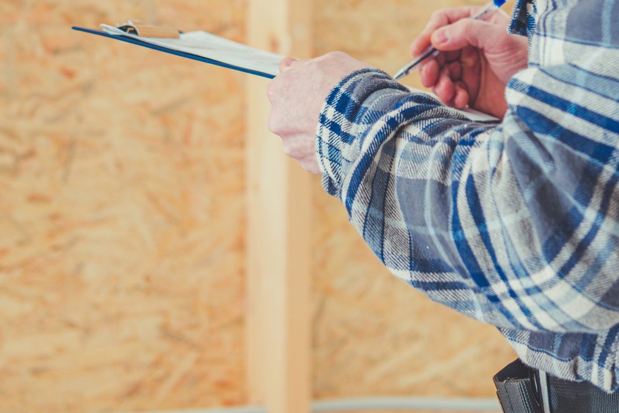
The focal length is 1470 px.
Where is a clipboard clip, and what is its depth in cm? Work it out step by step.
Location: (143, 30)
Opposite edges: (99, 25), (180, 35)
Apparent size = √((180 − 99)² + (35 − 25)²) = 82 px
Real size ≈ 5.9 cm
Depth = focal length × real size ÷ apparent size = 1470 × 5.9 ÷ 82 = 105.8 cm
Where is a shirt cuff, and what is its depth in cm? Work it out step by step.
Location: (347, 122)
Opposite edges: (324, 190), (370, 69)
Apparent size = √((370 − 324)² + (190 − 69)²) = 129 px
Real size ≈ 8.2 cm
Depth = focal length × real size ÷ apparent size = 1470 × 8.2 ÷ 129 = 93.4 cm
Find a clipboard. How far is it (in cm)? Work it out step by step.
Location: (216, 51)
Opposite edges: (73, 28), (497, 118)
Apparent size = √((497 − 73)² + (118 − 28)²) = 433 px
Real size ≈ 31.6 cm
Depth = focal length × real size ÷ apparent size = 1470 × 31.6 ÷ 433 = 107.3 cm
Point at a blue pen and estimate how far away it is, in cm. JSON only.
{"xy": [435, 51], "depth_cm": 122.0}
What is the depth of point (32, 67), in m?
1.807
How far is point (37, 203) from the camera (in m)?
1.814
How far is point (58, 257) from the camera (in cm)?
181.8
